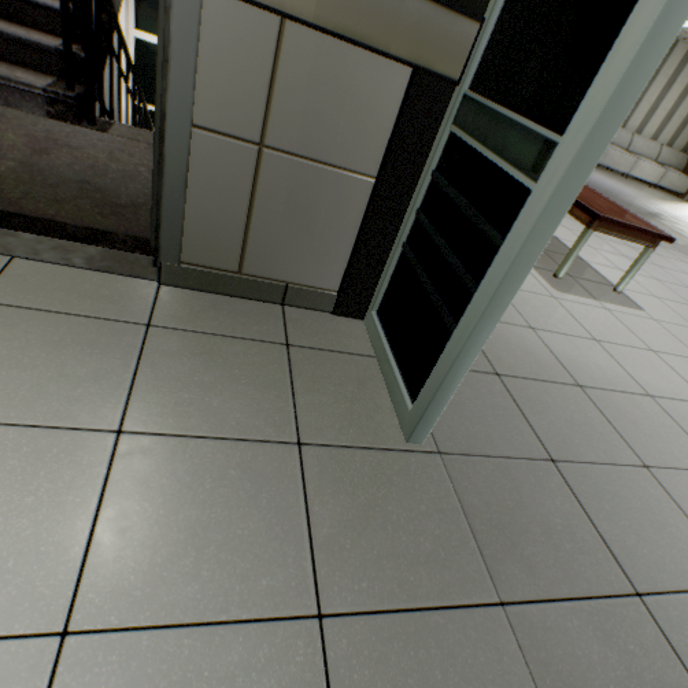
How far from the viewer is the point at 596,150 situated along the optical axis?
0.97 metres

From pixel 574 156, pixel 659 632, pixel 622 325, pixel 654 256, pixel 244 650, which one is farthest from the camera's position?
pixel 654 256

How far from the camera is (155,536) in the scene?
0.99m

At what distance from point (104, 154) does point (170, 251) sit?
143cm

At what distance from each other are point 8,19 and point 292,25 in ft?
9.31

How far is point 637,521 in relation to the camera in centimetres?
152

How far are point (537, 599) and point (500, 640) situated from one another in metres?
0.19

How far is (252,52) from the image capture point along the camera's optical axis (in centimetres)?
141

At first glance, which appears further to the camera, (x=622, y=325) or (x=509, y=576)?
(x=622, y=325)

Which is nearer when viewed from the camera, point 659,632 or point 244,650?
point 244,650

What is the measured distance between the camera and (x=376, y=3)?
134cm

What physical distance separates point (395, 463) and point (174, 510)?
2.21 feet

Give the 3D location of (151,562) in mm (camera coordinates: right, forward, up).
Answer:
(-424, 938, -483)

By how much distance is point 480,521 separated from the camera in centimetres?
130

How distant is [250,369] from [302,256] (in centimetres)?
56

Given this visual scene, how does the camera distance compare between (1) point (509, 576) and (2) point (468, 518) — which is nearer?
(1) point (509, 576)

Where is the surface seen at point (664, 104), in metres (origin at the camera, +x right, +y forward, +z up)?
(9.32, 13.19, 6.90)

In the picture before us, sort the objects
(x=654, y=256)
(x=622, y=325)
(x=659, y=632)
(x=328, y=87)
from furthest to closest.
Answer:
(x=654, y=256) > (x=622, y=325) > (x=328, y=87) > (x=659, y=632)

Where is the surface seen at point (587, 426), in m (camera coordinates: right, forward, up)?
(1.08, 1.91, -0.37)

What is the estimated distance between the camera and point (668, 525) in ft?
5.08

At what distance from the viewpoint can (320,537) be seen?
1103 mm

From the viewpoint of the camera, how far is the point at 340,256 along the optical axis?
1.87 m

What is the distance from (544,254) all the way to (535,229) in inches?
127
